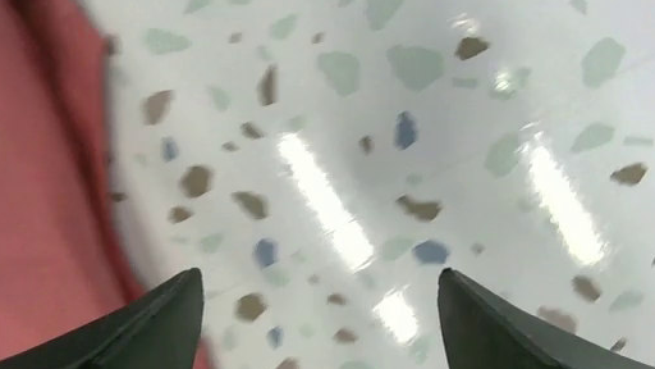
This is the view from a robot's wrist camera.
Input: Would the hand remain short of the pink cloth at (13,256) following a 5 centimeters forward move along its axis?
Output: Yes
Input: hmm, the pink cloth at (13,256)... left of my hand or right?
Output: It's left for the pink cloth at (13,256).
